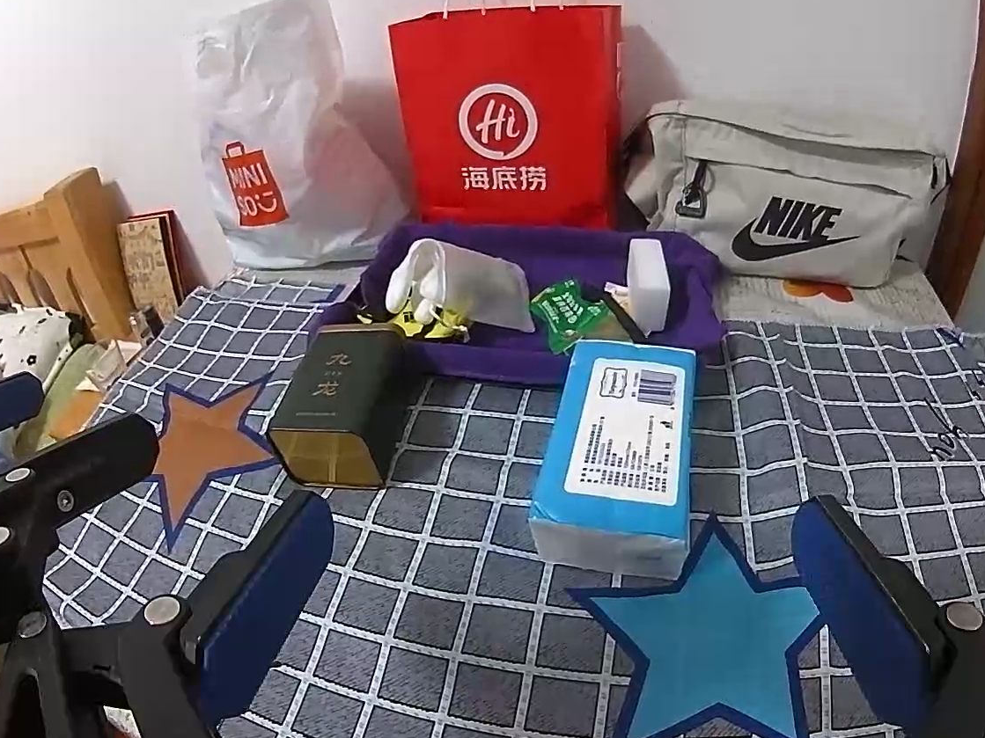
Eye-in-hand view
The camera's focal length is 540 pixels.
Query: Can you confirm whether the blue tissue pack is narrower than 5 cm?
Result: no
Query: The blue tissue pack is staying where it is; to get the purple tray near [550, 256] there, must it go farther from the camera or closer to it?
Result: closer
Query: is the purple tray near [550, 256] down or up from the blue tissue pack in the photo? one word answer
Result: up
